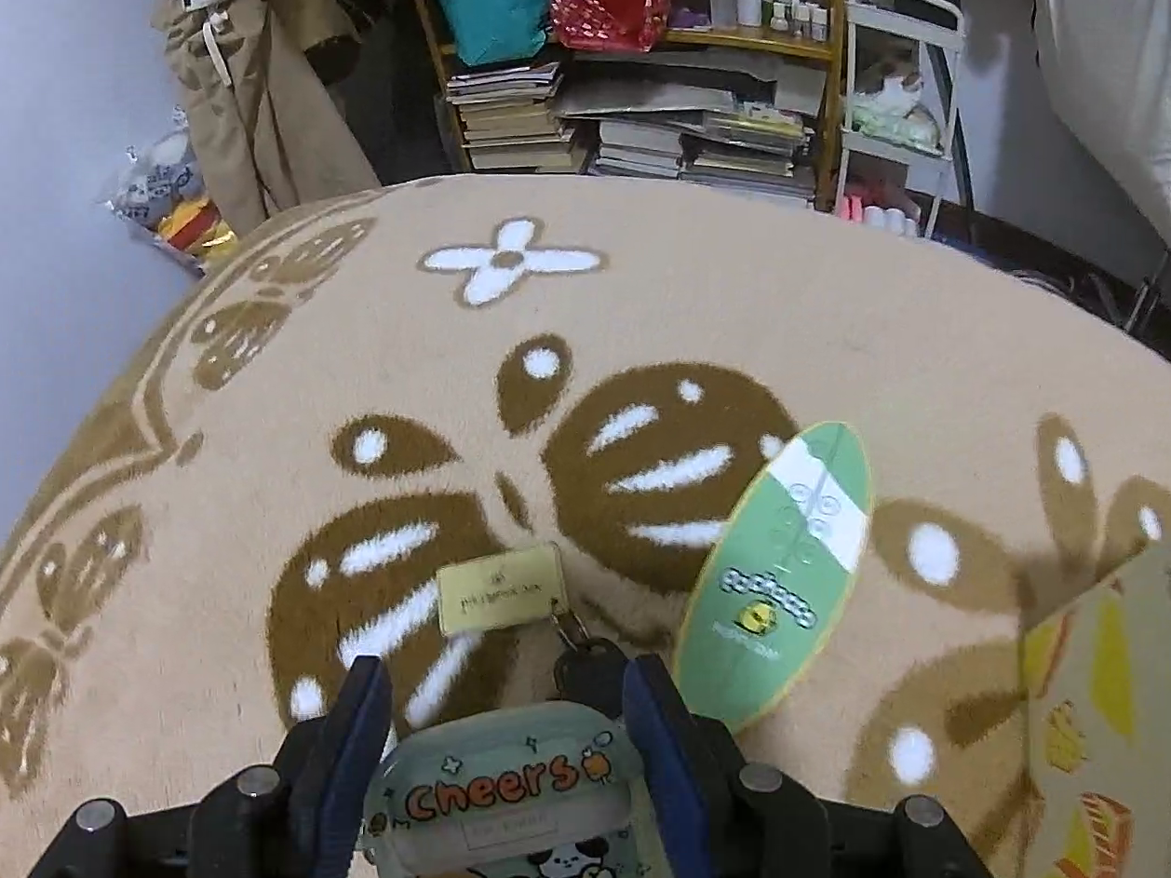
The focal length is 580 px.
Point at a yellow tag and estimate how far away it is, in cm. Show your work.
Location: (503, 588)
Opposite edges: (439, 602), (562, 578)
Size in the image = √((562 − 439)² + (602 − 578)²) = 125 px
Actual size ≈ 4.9 cm
Distance = focal length × actual size / size in the image = 580 × 4.9 / 125 = 22.7 cm
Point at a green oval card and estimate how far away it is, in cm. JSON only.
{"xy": [772, 592], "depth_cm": 19.6}
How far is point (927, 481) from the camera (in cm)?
21.0
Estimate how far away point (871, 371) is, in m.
0.24
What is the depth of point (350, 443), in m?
0.27
